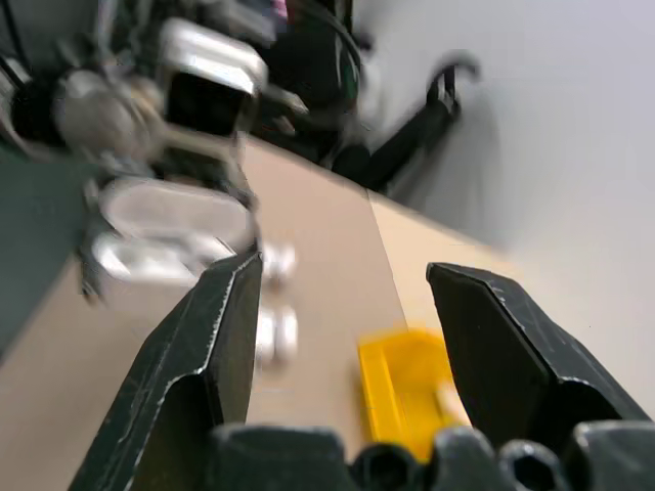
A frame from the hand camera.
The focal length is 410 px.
From where the picture was taken, the spot at x=145, y=193 is about 159 mm away.
From where the picture was taken, the spot at x=515, y=353 is about 65 mm away.
From where the picture was taken, the spot at x=143, y=190 is about 159 mm away.
